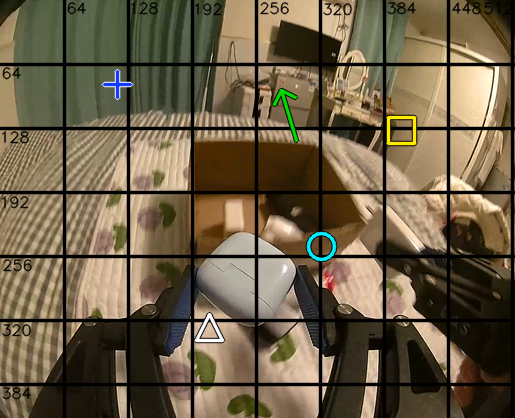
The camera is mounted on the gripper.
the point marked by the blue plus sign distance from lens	1.30 meters
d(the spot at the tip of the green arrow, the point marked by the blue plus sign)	1.53 meters
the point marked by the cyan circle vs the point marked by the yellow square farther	the point marked by the yellow square
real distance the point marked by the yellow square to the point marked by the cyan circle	2.63 meters
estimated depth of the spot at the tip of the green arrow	1.69 meters
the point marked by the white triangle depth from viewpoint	0.21 meters
